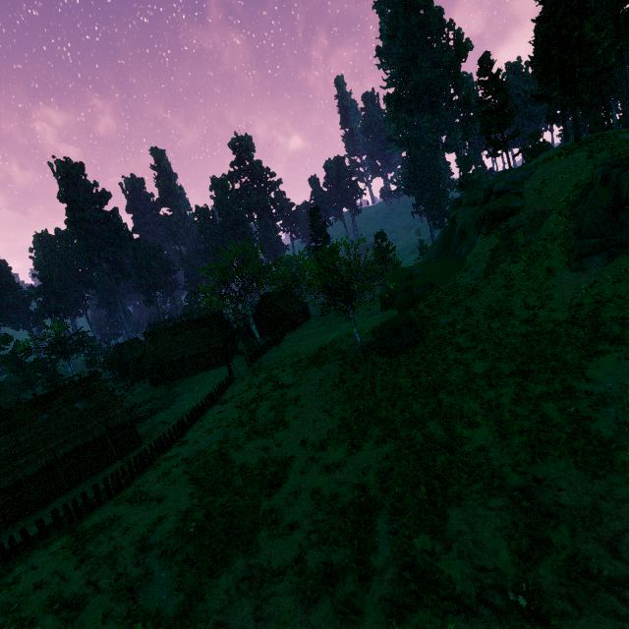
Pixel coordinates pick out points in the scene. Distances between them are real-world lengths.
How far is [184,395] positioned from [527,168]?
46.8 meters

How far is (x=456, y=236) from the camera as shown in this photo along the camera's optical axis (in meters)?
43.9

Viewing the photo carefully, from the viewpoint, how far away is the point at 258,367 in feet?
124

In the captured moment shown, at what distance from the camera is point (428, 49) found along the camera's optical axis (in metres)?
70.6

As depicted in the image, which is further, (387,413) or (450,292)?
(450,292)

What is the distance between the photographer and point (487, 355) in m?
18.4

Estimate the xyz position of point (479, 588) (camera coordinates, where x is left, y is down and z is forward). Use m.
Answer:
(-4.58, 7.62, 8.76)

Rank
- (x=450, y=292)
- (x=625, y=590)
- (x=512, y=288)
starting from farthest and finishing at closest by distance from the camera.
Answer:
(x=450, y=292) → (x=512, y=288) → (x=625, y=590)

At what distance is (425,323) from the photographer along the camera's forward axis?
27344 mm

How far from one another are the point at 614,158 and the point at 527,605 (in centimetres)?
2787

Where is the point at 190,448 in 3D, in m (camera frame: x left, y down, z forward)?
(9.18, 9.91, 23.23)

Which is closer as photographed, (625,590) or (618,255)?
(625,590)

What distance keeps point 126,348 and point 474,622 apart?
219 ft

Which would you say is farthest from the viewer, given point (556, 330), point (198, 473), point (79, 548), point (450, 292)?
point (450, 292)

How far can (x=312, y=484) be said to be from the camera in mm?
16016

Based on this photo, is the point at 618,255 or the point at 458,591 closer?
the point at 458,591

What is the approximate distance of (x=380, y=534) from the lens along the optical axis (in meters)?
11.5

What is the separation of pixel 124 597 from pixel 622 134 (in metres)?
42.5

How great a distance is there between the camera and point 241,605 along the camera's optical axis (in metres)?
11.0

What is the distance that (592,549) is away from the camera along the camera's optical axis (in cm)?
862

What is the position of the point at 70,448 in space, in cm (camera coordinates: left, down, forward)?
(2069, 1136, 2664)

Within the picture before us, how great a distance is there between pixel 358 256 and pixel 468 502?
1850cm

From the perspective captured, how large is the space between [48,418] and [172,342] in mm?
21659
